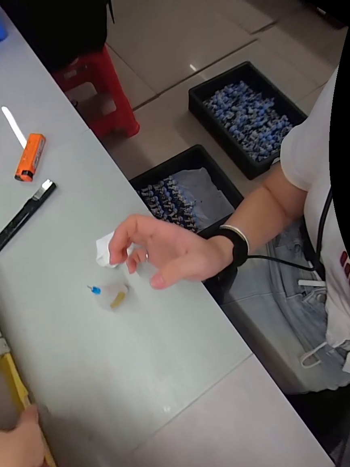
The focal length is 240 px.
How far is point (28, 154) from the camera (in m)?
0.358
